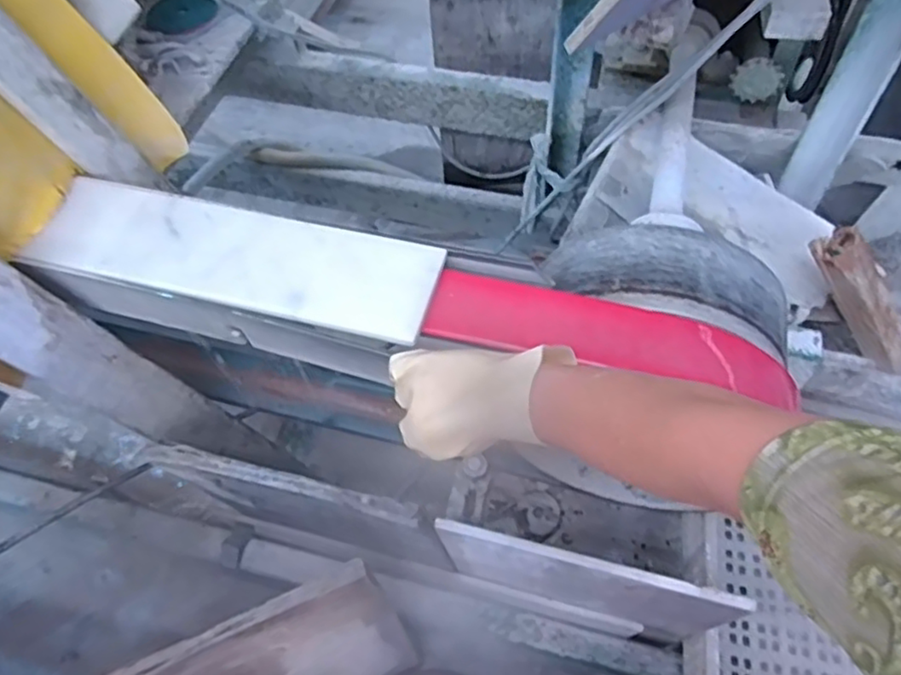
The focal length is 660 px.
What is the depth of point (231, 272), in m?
0.607
